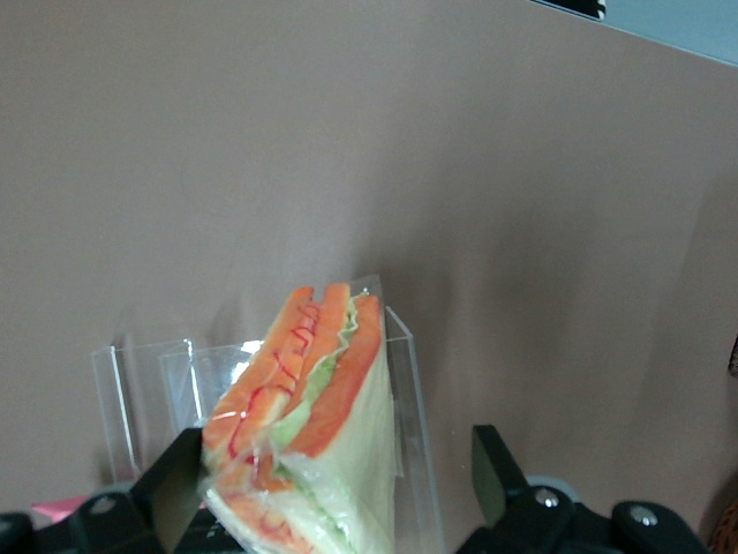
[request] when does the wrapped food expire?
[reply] i can't tell its expiry date from this photo.
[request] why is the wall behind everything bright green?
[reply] it isn't green, it's a greyish beige.
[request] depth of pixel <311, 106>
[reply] It's roughly 14.5 inches from the lens.
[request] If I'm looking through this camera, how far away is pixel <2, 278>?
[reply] About 14.6 inches from the camera.
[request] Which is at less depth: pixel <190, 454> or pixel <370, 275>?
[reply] Pixel <190, 454>, by the look of it.
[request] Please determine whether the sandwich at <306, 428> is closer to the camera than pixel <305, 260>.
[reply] Yes.
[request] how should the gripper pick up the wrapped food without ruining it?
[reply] close the jaws gently around its sides, since it looks soft and could squash easily.
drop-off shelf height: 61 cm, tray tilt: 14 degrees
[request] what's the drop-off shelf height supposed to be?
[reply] the drop-off shelf height is given as 61 cm.
